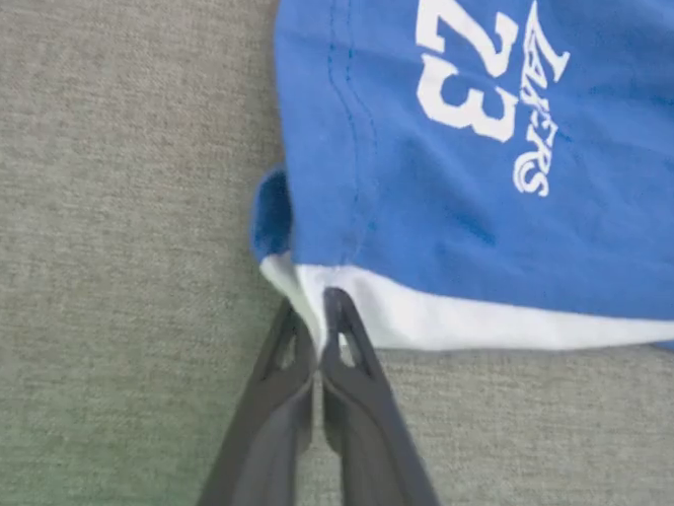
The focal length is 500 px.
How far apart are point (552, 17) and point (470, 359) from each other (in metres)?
0.103

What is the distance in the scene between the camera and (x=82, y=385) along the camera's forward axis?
0.092 m

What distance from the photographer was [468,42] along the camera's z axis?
13.8 centimetres

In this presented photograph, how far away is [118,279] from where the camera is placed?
10.0 cm

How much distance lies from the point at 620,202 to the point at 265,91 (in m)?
0.105

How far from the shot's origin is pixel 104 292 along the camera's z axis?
0.098 m

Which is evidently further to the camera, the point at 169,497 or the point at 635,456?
the point at 635,456

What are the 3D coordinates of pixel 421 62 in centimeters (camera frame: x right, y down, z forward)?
(2.1, -4.9, 13.1)

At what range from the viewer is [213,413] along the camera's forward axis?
98mm

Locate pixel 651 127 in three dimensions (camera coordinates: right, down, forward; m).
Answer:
(0.096, -0.039, 0.159)

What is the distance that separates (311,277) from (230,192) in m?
0.030

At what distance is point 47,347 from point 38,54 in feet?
0.224

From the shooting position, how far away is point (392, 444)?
67 mm

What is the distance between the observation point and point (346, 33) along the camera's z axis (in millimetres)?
127

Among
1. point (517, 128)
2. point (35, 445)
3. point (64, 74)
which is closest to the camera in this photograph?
point (35, 445)

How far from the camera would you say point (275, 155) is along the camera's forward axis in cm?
12.0

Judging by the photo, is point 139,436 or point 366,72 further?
point 366,72

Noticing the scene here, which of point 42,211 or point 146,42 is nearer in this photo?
point 42,211

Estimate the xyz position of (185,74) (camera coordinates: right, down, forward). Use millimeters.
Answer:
(-37, -44, 120)

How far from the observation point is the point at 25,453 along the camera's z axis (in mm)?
86

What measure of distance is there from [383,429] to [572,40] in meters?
0.135

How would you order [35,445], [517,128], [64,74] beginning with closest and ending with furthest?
[35,445] < [64,74] < [517,128]

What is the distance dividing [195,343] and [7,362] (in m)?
0.036
